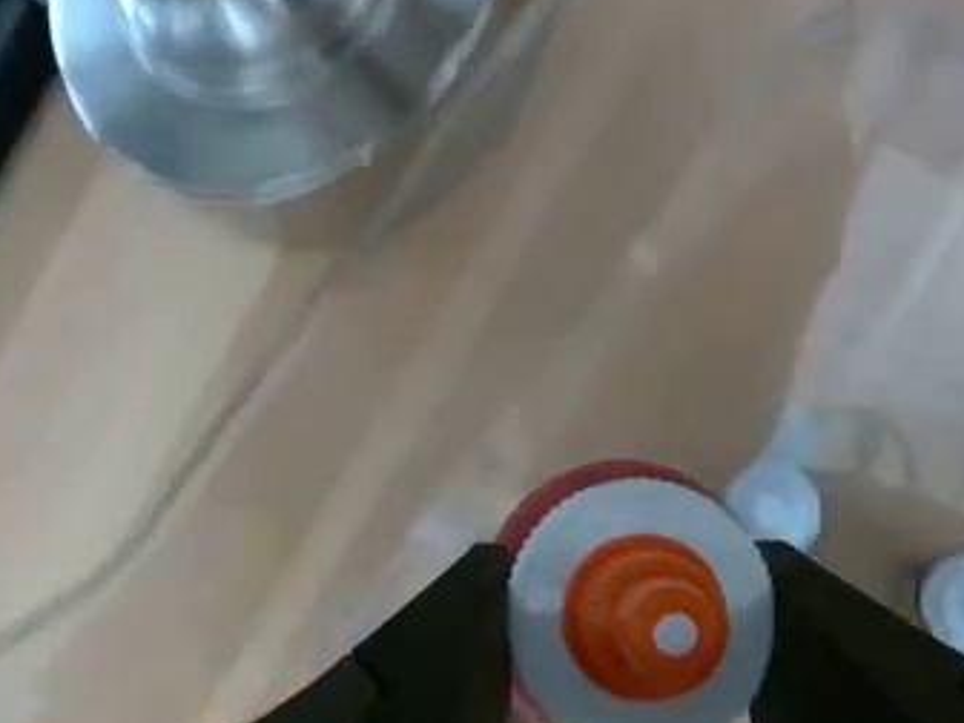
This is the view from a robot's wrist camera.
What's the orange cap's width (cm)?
around 1.5cm
